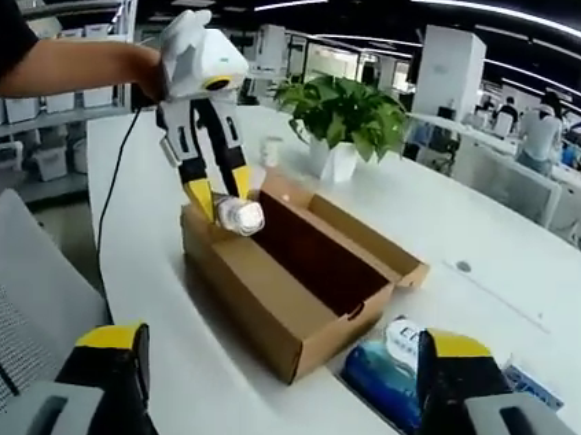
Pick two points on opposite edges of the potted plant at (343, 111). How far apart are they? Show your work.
Physical size ≈ 25.0 cm
Endpoints: (324, 76), (369, 160)
Size in pixels = √((369 - 324)² + (160 - 76)²) = 95 px
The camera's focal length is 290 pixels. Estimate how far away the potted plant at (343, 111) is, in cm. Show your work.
Depth = focal length · physical size / size in pixels = 290 · 25.0 / 95 = 76.3 cm
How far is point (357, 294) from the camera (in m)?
0.367
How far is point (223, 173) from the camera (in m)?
0.309
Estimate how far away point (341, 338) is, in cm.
29.2
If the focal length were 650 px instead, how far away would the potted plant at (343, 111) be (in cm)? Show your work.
Depth = focal length · physical size / size in pixels = 650 · 25.0 / 95 = 171.1 cm
